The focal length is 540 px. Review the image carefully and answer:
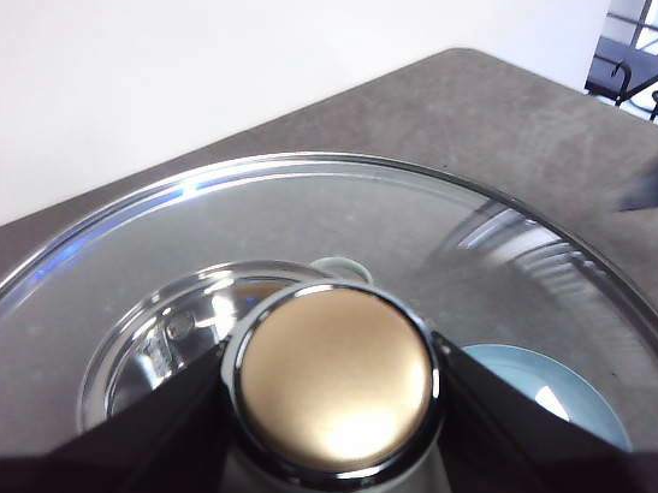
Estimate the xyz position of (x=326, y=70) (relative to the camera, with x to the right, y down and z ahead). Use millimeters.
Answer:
(-4, -312, 963)

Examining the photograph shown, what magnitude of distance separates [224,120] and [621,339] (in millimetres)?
796

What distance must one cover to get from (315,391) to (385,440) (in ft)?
0.047

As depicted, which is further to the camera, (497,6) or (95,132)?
(497,6)

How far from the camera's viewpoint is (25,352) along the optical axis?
17.5 centimetres

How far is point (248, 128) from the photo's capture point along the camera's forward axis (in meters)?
0.922

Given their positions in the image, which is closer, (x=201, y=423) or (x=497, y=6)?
(x=201, y=423)

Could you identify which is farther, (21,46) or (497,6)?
(497,6)

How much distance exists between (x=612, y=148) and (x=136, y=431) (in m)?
0.920

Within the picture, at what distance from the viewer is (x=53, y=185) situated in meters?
0.765

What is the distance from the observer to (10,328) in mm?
176

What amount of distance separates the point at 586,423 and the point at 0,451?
481 mm

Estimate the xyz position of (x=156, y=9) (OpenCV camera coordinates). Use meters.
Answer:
(-0.224, -0.311, 0.715)

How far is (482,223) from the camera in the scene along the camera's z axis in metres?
0.208

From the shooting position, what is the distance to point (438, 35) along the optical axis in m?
1.094

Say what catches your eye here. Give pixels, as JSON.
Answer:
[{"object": "chrome-rimmed glass lid", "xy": [155, 263]}]

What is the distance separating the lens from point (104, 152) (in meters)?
0.787

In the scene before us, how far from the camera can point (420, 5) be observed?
1.014 metres
